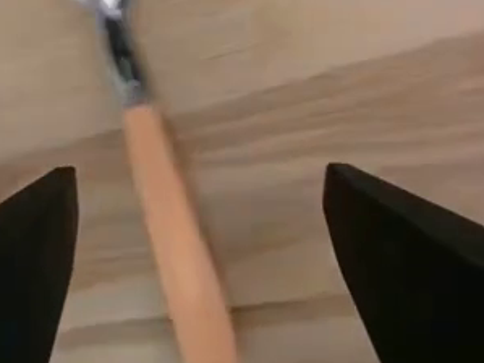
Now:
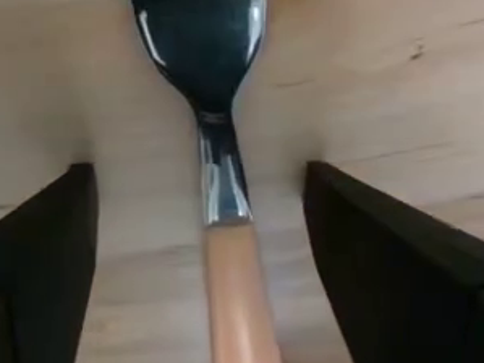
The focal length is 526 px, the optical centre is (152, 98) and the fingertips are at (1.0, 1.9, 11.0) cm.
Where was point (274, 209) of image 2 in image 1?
[175, 97]
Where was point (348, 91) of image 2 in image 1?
[213, 1]
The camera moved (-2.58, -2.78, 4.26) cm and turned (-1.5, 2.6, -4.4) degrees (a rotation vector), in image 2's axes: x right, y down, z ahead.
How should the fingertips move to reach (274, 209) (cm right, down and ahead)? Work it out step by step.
In image 1: (175, 97)
Lens distortion: small
Corrected for the turn = (175, 97) rotated by (1.5, -2.6, 4.4) degrees = (152, 84)
Shift in y = 84 - 209 = -125 px
Pixels from centre = 84 - 98 = -14 px
Depth = (focal length * move down - pixels from centre * move ahead) / shift = (526 * (-2.78) - (-14) * 4.26) / (-125) = (-1462.28 - (-59.64)) / (-125) = -1402.64 / (-125) = 11.2 cm
Right of the camera = (x - centre x) * depth / focal length = (274 - 152) * 11.2 / 526 = 2.6 cm
Down from the camera = (y - centre y) * depth / focal length = (209 - 98) * 11.2 / 526 = 2.4 cm
Offset = (right, down, depth) - fingertips = (2.6, 2.4, 11.2) - (1.0, 1.9, 11.0) = (1.6, 0.5, 0.2) cm
Between the fingers? yes
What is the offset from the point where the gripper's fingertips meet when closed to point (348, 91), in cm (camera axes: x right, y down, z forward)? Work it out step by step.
In image 1: (213, 1)
Lens distortion: small
Corrected for the turn = (213, 1) rotated by (1.5, -2.6, 4.4) degrees = (197, -9)
Shift in x = 197 - 348 = -151 px
Pixels from centre = 197 - 152 = 45 px
Depth = (focal length * move right - pixels from centre * move ahead) / shift = (526 * (-2.58) - 45 * 4.26) / (-151) = (-1357.08 - 191.7) / (-151) = -1548.78 / (-151) = 10.3 cm
Right of the camera = (x - centre x) * depth / focal length = (348 - 152) * 10.3 / 526 = 3.8 cm
Down from the camera = (y - centre y) * depth / focal length = (91 - 98) * 10.3 / 526 = -0.1 cm
Offset = (right, down, depth) - fingertips = (3.8, -0.1, 10.3) - (1.0, 1.9, 11.0) = (2.8, -2.0, -0.7) cm
Between the fingers? no
